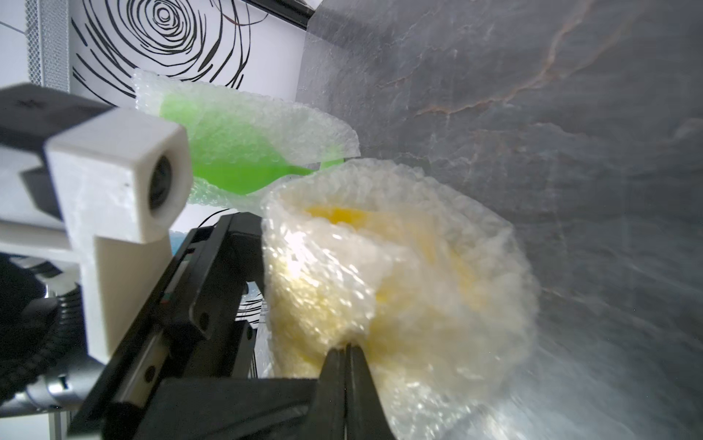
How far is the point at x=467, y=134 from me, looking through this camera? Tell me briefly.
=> Roughly 138 millimetres from the viewpoint.
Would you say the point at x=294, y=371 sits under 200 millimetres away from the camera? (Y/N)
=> Y.
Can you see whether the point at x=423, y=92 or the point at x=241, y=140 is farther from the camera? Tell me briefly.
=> The farther one is the point at x=241, y=140.
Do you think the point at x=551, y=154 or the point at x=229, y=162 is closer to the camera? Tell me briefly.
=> The point at x=551, y=154 is closest.
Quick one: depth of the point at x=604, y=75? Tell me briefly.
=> Estimated at 89 millimetres.
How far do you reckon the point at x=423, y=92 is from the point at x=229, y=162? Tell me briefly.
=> Just about 165 millimetres.
